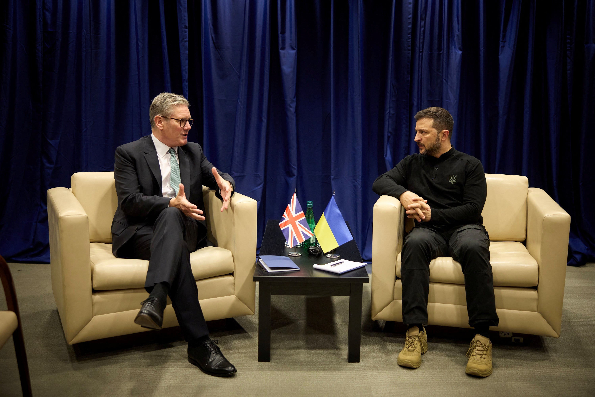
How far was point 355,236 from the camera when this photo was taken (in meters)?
3.76

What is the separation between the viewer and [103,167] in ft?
12.1

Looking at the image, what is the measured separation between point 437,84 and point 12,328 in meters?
3.11

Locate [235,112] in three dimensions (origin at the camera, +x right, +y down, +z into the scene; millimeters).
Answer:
(-474, -656, 3627)

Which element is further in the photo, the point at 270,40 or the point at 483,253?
the point at 270,40

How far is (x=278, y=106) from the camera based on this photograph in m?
3.72

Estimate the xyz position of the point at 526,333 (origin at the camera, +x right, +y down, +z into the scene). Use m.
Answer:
(1.10, 0.65, 2.29)

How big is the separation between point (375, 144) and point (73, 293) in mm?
2462

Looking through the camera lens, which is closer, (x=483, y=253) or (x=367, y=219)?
(x=483, y=253)

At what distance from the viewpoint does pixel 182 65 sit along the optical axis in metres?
3.53

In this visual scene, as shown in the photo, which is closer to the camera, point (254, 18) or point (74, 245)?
point (74, 245)

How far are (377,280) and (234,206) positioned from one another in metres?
0.81

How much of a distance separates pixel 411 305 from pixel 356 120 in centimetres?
176

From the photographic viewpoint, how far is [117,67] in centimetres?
358

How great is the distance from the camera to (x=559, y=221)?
224 centimetres

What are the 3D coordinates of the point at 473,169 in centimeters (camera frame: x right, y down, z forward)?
(95, -16, 256)

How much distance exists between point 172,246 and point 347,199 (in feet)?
6.04

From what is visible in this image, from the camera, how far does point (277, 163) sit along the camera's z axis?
3.78 m

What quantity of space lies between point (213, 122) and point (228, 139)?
0.54 feet

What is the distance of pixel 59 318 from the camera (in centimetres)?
263

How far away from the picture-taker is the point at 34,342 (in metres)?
2.34
